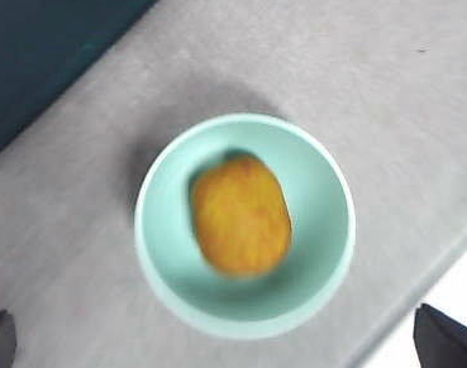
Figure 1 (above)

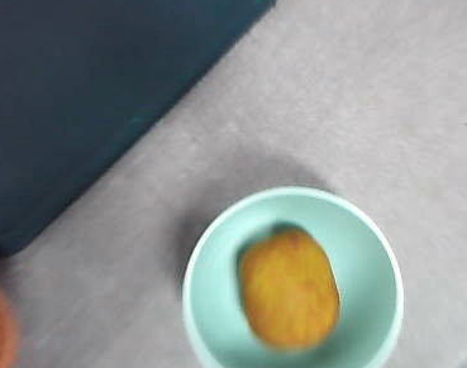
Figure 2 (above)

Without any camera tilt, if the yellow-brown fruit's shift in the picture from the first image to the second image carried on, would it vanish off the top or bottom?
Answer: bottom
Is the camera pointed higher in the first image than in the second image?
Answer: no
